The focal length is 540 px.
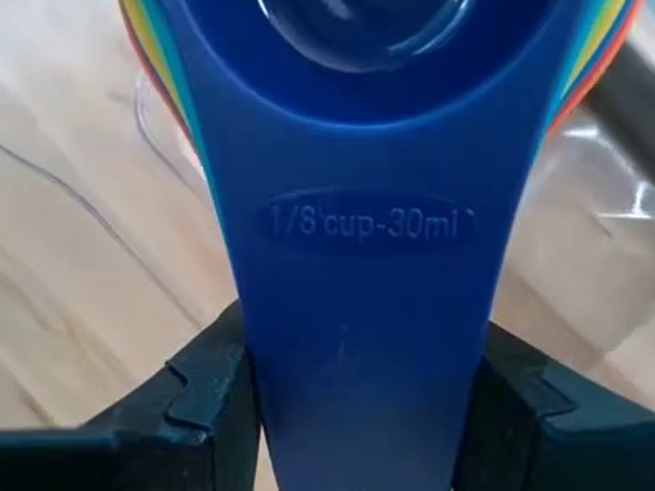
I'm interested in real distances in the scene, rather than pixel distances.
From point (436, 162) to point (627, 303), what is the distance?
0.22 metres

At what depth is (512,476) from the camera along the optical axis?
0.225 ft

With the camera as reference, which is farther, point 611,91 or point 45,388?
point 45,388

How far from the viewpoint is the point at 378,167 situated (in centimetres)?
6.5

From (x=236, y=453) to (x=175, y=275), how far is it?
18.5 cm

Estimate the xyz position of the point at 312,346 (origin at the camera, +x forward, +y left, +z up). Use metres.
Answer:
(0.079, 0.002, -0.015)

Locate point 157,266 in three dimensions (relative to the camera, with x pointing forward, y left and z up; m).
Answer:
(0.249, 0.080, -0.010)

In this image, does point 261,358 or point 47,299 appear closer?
point 261,358

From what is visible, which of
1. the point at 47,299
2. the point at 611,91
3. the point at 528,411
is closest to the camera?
the point at 528,411

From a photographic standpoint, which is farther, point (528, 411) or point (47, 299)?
point (47, 299)

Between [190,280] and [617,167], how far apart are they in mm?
198

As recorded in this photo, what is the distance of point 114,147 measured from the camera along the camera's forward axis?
0.24m

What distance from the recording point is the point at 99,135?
244mm

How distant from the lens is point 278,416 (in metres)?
0.09

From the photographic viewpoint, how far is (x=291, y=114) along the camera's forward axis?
0.06 m

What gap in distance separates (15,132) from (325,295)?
9.17 inches

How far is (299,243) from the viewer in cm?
7.0

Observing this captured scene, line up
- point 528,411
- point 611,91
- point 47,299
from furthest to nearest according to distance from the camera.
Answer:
point 47,299 > point 611,91 > point 528,411

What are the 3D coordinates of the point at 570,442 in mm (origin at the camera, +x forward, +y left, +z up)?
(59, -25, -21)

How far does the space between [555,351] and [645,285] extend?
0.05 metres

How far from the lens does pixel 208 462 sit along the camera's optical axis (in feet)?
0.20

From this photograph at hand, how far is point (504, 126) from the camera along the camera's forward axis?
62mm
